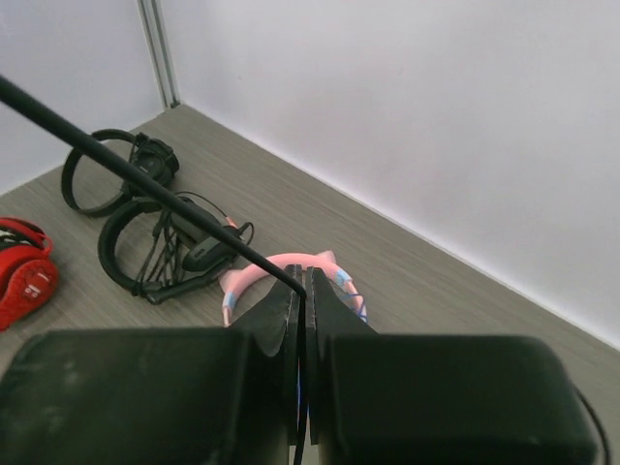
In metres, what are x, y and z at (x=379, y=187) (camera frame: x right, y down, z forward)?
(0.111, -0.073, 0.625)

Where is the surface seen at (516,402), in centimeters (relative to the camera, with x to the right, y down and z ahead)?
(1.7, 1.4, 3.1)

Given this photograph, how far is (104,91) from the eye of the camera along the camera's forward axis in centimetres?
71.8

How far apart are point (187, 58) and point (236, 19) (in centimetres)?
18.0

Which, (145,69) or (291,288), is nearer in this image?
(291,288)

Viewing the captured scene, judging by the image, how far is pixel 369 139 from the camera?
0.58m

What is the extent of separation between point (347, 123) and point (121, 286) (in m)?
0.40

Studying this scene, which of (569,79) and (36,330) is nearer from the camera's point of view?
(569,79)

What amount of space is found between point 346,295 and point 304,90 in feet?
1.08

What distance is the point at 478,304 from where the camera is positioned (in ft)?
1.77

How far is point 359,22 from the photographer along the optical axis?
48.4 cm

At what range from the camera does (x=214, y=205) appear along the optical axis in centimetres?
62.3

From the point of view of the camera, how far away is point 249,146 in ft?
2.40

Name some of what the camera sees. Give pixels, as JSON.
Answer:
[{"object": "thin black cable", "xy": [98, 147]}]

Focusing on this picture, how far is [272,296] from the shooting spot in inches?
4.32

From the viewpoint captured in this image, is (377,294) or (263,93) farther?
(263,93)

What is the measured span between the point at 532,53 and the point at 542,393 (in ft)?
1.51

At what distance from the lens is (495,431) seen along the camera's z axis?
0.03 metres
